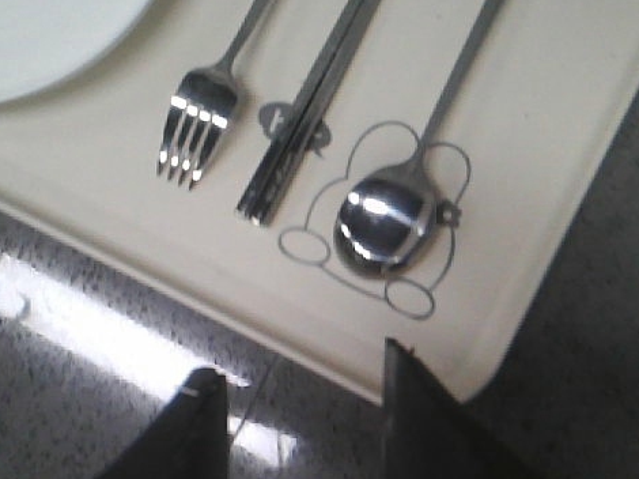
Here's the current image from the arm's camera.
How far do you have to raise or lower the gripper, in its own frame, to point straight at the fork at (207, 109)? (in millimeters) Up: 22 millimeters
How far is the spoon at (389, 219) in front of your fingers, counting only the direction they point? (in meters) ~0.145 meters
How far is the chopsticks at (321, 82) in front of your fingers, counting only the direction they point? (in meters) ~0.181 meters
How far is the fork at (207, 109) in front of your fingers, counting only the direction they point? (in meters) ~0.169 meters
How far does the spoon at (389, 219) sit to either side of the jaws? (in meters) Right: 0.032 meters
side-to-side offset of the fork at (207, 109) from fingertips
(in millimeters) Left: 40 millimeters
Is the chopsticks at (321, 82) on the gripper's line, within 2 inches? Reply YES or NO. YES
